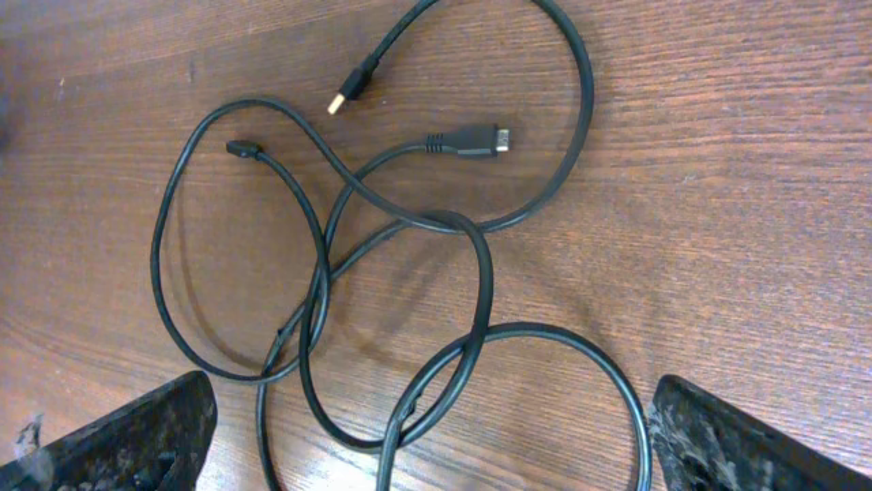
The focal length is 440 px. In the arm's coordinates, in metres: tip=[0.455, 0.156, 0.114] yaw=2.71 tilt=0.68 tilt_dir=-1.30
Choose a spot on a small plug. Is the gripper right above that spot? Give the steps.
Small plug: pixel (480, 141)
Where the gripper would land: (550, 342)
Error right in the image ≈ -0.032 m
Error up in the image ≈ 0.094 m
Image right, in the arm's axes = (cos(yaw), sin(yaw)) = (cos(2.71), sin(2.71)) = (-0.908, 0.418)
Image up, in the arm's axes = (-sin(yaw), cos(yaw)) = (-0.418, -0.908)
Move = error right × image right + error up × image up = -0.032 × (-0.908, 0.418) + 0.094 × (-0.418, -0.908) = (-0.010, -0.099) m
New position = tip + move = (0.455, 0.156) + (-0.010, -0.099) = (0.445, 0.057) m
Distance to move = √((-0.010)² + (-0.099)²) = 0.100 m
Lined up (within 0.02 m)? 0.100 ≥ 0.02, so no
